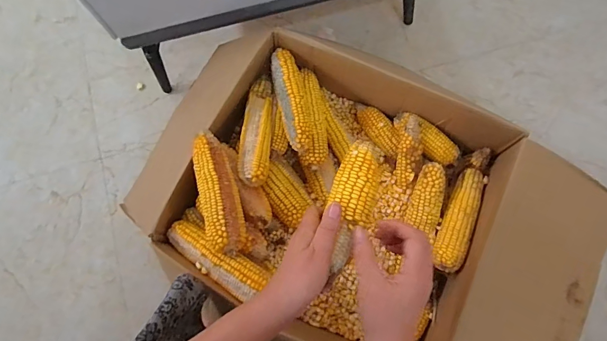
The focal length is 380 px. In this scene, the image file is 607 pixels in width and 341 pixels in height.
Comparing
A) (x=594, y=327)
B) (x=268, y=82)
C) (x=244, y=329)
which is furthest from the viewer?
(x=594, y=327)

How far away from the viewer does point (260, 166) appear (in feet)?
1.906

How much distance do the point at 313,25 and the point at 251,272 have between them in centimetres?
67.2

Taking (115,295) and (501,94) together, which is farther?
(501,94)

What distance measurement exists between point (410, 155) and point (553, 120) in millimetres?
461

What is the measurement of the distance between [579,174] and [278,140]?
1.571 ft

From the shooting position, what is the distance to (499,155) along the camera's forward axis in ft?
2.201

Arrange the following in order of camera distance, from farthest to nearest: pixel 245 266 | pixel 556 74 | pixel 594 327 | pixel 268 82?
pixel 556 74
pixel 594 327
pixel 268 82
pixel 245 266

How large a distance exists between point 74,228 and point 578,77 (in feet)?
4.058

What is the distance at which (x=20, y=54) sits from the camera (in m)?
1.008

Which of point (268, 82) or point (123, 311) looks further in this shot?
point (123, 311)

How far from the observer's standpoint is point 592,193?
57.6 cm

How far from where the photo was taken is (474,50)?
95.3 centimetres

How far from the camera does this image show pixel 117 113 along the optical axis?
92.6 centimetres

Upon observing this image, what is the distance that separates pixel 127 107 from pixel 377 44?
0.638 meters

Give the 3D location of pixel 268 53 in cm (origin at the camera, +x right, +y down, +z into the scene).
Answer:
(-6.1, -20.7, 66.9)

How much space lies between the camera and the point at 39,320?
0.822 m

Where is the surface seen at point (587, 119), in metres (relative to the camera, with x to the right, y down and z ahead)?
(0.649, -0.117, 0.864)

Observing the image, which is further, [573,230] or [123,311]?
[123,311]

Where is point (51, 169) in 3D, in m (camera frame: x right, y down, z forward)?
(-0.582, -0.001, 0.879)

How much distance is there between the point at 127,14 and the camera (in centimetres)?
70.0

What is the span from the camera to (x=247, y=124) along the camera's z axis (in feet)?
2.097

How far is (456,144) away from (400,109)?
0.118 meters
